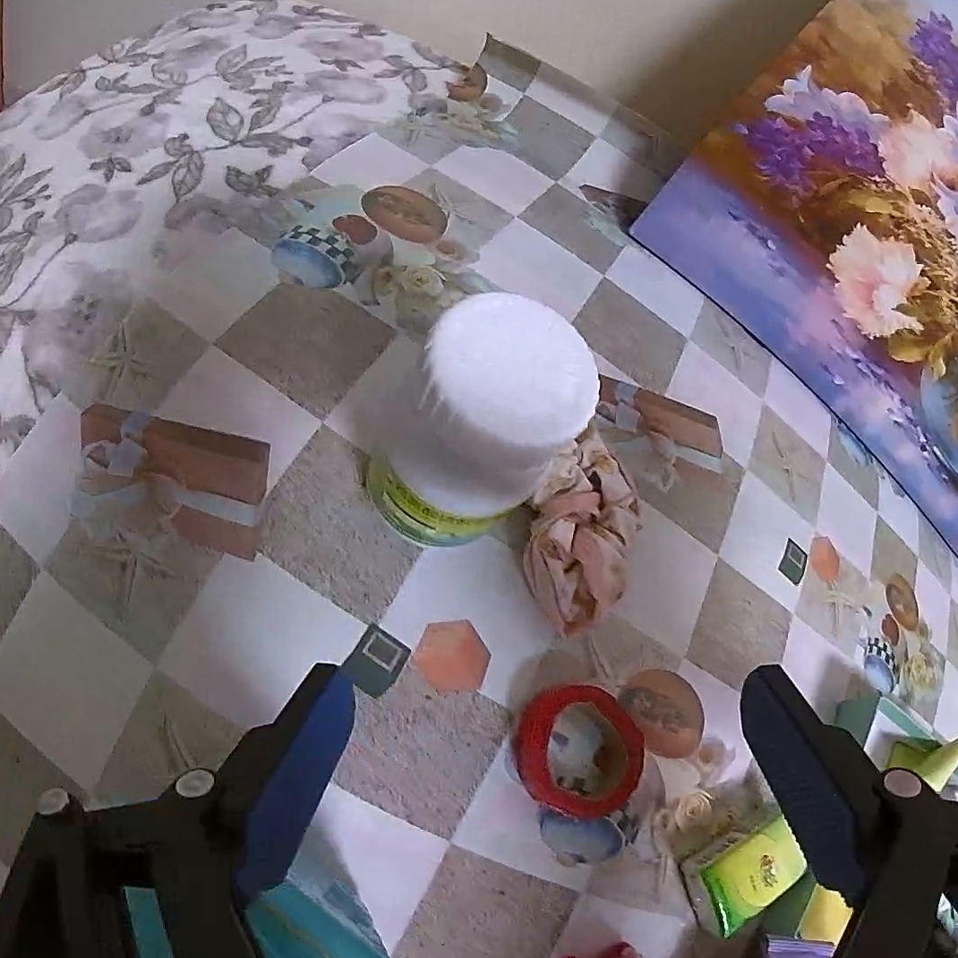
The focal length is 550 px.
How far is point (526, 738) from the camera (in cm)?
20.1
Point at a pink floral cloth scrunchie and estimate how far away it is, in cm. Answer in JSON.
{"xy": [583, 531], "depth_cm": 22.5}
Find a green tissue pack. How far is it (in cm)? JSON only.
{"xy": [744, 871], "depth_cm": 20.7}
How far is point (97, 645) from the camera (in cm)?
15.2
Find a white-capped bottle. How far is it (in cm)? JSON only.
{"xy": [489, 423], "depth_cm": 13.2}
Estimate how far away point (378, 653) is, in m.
0.199
